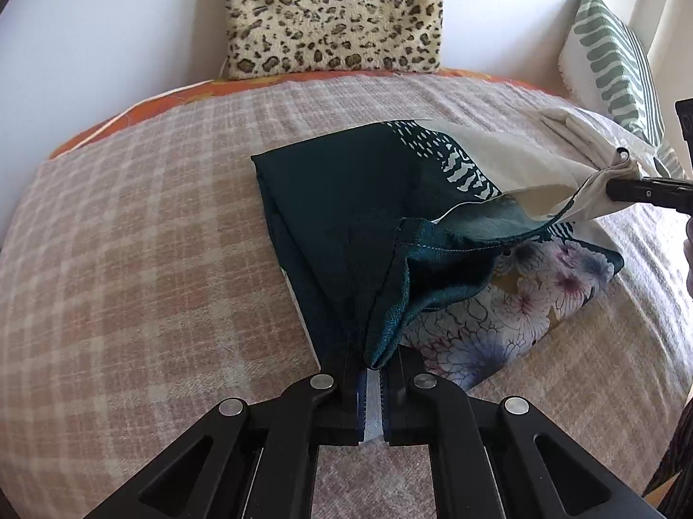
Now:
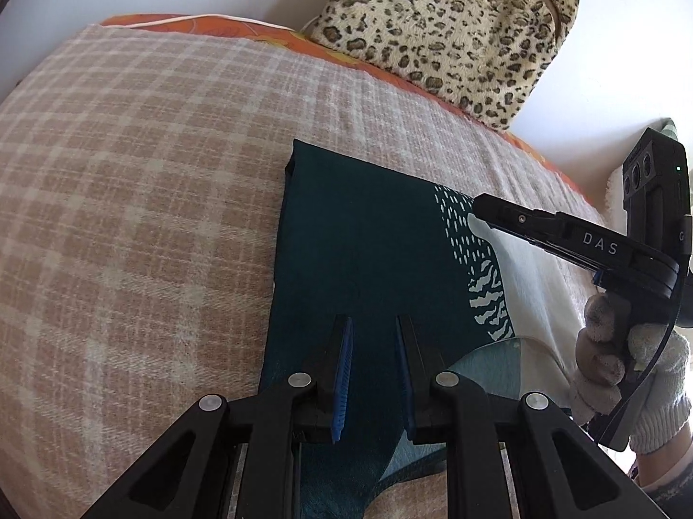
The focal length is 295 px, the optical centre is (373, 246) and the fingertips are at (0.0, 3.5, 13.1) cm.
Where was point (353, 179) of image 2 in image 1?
[313, 154]
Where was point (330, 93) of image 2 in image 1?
[267, 111]
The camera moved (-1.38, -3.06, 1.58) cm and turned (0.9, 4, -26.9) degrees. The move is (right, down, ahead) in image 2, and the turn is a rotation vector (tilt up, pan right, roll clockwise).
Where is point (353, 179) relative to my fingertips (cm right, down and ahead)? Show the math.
In image 1: (313, 154)
Lens distortion: small
Corrected for the turn = (313, 154) rotated by (-0.9, -4, 26.9) degrees = (340, 136)
Shift in y = 136 - 179 = -43 px
Pixels from centre = 136 - 246 = -110 px
Depth = (focal length * move down - pixels from centre * move ahead) / shift = (295 * (-3.06) - (-110) * 1.58) / (-43) = (-902.7 - (-173.8)) / (-43) = -728.9 / (-43) = 17.0 cm
Right of the camera = (x - centre x) * depth / focal length = (353 - 373) * 17.0 / 295 = -1.2 cm
Down from the camera = (y - centre y) * depth / focal length = (179 - 246) * 17.0 / 295 = -3.9 cm
Offset = (right, down, depth) - fingertips = (-1.2, -3.9, 17.0) - (0.0, 3.5, 13.1) = (-1.2, -7.4, 3.9) cm
If I closed now, would that point be between the fingertips? no
